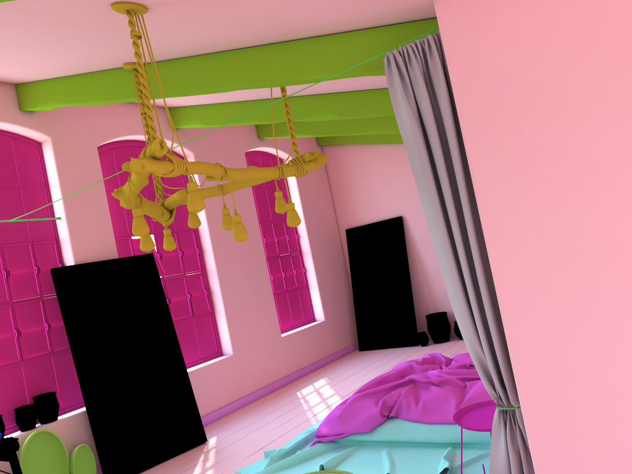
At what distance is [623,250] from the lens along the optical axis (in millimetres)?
2433

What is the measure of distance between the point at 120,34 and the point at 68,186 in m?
2.76

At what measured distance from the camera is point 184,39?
12.3 ft

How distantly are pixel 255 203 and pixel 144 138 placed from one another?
2.26 m

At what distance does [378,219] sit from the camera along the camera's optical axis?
32.2ft

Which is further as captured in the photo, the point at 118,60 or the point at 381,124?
the point at 381,124

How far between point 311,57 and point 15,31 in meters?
1.95

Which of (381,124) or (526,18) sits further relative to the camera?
(381,124)

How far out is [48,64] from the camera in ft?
15.2

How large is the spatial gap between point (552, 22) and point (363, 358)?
23.5ft

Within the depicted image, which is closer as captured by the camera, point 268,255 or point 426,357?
point 426,357

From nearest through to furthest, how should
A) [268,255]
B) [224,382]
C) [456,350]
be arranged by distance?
[224,382]
[456,350]
[268,255]

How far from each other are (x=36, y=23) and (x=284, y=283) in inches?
239

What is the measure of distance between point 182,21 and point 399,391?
352cm

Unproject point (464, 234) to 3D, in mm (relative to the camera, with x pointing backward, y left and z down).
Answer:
(-3048, -826, -47)

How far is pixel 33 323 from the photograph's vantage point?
5543mm

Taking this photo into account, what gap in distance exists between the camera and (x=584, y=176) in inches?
98.2

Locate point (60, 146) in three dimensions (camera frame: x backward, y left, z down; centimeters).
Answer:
(-592, 276, -105)

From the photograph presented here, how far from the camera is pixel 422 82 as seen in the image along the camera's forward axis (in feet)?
9.58

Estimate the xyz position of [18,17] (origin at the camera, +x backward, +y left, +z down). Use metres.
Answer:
(-3.28, 1.78, -1.35)

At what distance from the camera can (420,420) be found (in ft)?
15.3

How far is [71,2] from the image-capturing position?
2.98 metres

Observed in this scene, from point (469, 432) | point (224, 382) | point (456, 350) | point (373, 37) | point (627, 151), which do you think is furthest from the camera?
point (456, 350)
